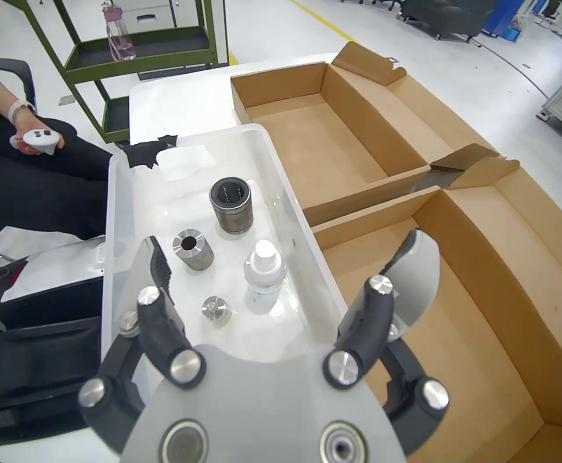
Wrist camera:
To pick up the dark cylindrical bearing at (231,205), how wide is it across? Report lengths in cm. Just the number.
4.8

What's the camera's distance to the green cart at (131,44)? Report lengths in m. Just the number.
0.887

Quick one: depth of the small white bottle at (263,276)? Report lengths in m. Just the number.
0.170

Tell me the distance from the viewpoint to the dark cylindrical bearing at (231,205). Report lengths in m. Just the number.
0.251

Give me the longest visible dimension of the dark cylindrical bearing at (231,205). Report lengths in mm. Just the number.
80

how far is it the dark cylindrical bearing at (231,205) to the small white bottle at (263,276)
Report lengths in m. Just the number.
0.112

